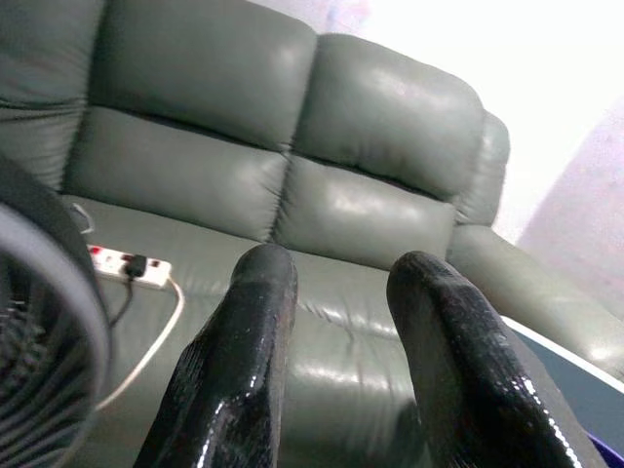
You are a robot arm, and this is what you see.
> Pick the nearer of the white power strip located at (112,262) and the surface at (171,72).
The white power strip located at (112,262).
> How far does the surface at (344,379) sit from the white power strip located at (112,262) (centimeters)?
45.5 centimeters.
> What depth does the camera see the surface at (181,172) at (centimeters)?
93.6 centimeters.
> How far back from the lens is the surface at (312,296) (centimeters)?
84.1 centimeters.
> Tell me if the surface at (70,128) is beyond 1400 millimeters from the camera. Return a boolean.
False
